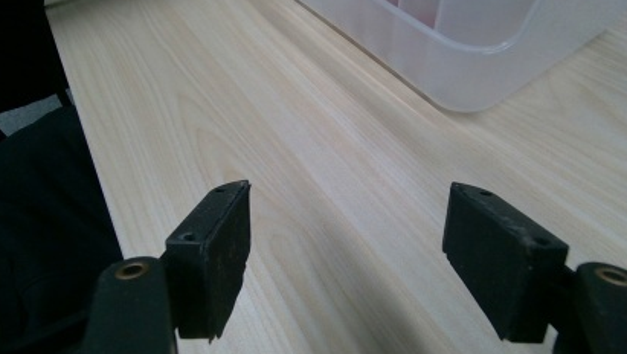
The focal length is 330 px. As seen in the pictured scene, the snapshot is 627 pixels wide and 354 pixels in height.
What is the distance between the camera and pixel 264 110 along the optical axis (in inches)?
8.44

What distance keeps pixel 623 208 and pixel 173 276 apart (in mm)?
184

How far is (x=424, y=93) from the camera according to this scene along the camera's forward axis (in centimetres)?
18.9

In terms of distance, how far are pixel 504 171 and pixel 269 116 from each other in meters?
0.136

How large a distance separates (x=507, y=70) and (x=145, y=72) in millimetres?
248

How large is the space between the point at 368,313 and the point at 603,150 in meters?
0.140

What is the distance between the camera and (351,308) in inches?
5.60

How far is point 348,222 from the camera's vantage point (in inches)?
6.45

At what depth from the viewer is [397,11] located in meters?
0.162

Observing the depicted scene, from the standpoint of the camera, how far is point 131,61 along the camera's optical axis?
27.1 cm

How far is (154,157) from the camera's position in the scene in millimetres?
209

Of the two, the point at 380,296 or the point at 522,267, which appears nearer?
the point at 522,267

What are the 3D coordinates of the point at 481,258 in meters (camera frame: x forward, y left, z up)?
(0.082, -0.042, -0.020)

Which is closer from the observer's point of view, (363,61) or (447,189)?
(447,189)

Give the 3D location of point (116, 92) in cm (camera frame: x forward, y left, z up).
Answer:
(25.3, 15.0, 6.5)

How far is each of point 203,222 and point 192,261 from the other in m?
0.011

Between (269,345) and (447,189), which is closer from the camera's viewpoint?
(269,345)

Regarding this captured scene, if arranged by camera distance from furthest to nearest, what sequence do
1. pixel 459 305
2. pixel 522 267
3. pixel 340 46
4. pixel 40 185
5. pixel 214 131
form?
pixel 40 185
pixel 340 46
pixel 214 131
pixel 459 305
pixel 522 267

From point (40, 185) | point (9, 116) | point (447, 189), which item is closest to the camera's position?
point (447, 189)

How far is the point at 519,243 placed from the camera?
6.8cm

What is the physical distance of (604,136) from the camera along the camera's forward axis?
0.165 metres

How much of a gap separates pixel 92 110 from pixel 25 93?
1.062 metres

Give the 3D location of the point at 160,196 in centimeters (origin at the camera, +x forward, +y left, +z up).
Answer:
(19.2, 8.9, -1.1)
